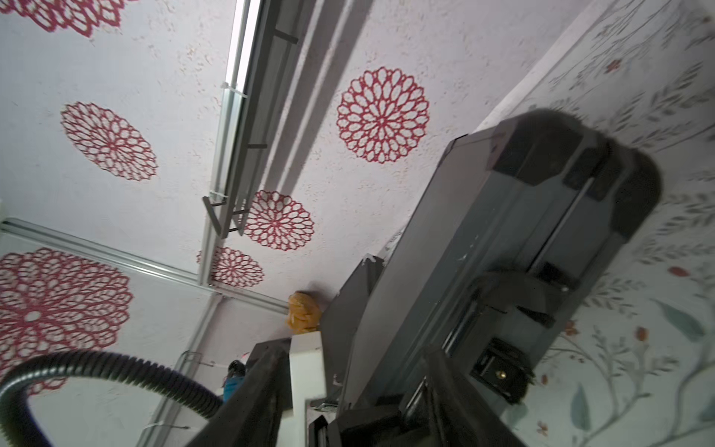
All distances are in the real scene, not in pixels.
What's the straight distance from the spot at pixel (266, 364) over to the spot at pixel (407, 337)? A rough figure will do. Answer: Roughly 0.14 metres in a straight line.
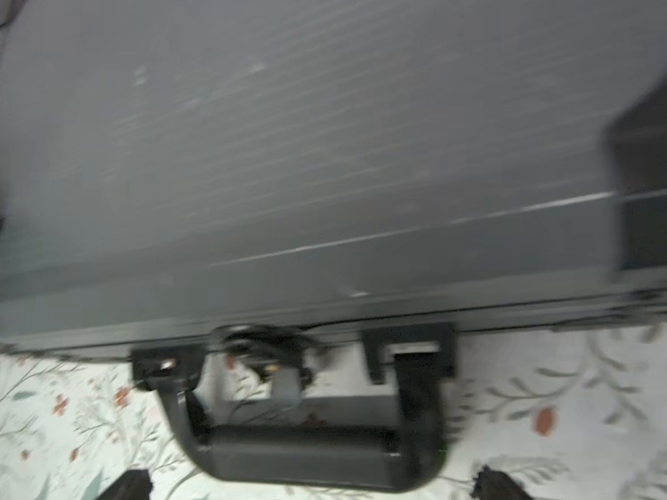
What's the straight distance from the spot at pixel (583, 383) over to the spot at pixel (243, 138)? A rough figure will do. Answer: Roughly 0.16 metres in a straight line.
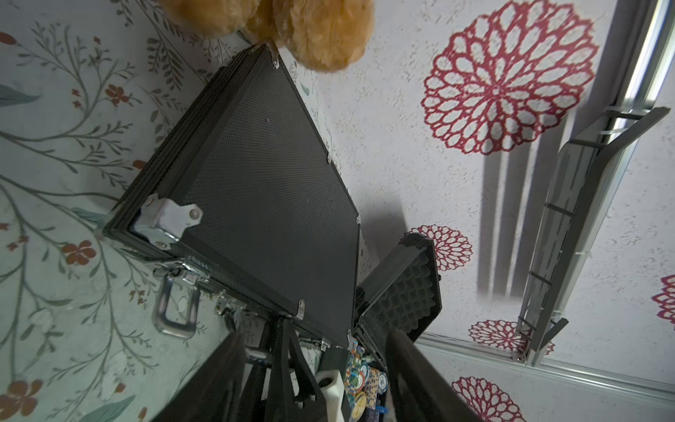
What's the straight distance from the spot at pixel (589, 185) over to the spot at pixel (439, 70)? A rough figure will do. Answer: Roughly 0.24 metres in a straight line.
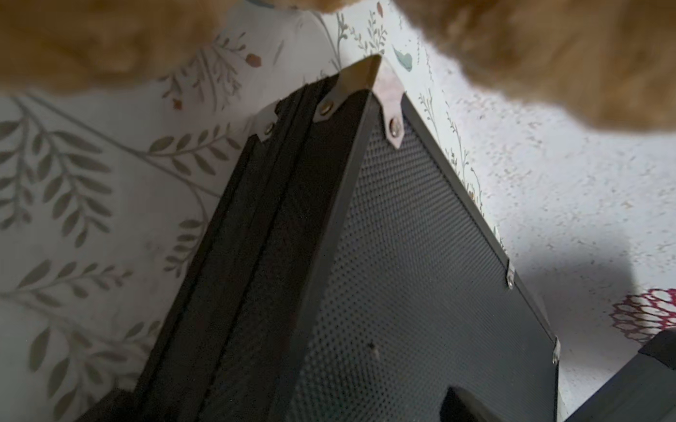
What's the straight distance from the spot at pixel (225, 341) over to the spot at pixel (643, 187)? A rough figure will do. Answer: Roughly 0.38 metres in a straight line.
